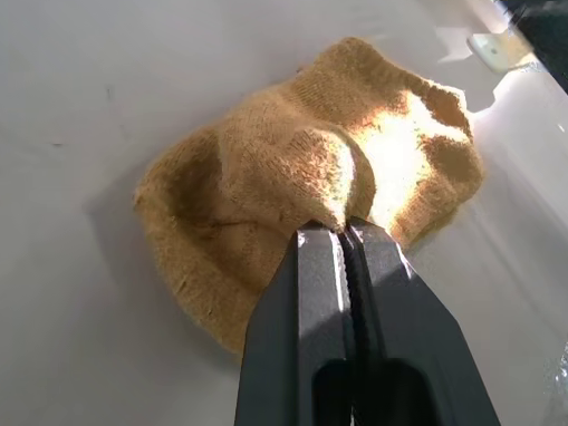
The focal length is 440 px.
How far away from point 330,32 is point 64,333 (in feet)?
0.666

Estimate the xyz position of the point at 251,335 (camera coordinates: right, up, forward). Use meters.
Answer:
(-0.005, -0.018, 0.064)

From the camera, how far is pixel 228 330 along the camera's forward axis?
104mm

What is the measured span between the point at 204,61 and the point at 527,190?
0.789ft

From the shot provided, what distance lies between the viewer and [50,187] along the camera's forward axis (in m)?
0.106

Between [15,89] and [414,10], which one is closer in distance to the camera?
[15,89]

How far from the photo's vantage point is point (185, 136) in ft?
0.445

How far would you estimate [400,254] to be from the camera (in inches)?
3.04

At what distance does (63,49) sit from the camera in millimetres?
128

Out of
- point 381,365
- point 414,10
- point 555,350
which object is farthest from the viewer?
point 414,10

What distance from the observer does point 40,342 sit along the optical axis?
0.296ft

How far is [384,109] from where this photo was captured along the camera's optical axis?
0.188 metres

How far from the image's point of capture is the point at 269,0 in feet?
0.705

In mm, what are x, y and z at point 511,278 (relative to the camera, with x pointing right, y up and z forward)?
(115, -33, 219)

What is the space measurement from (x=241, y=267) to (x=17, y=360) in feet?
0.166

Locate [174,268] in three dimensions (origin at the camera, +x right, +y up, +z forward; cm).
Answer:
(-2.6, -1.3, 10.5)

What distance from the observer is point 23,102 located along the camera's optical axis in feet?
0.371

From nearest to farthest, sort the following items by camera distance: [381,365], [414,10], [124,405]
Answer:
[381,365], [124,405], [414,10]

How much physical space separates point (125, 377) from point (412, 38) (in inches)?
11.98

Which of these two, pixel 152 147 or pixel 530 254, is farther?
pixel 530 254

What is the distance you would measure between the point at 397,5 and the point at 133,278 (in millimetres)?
320

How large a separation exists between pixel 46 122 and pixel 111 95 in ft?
0.071

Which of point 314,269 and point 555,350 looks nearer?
point 314,269
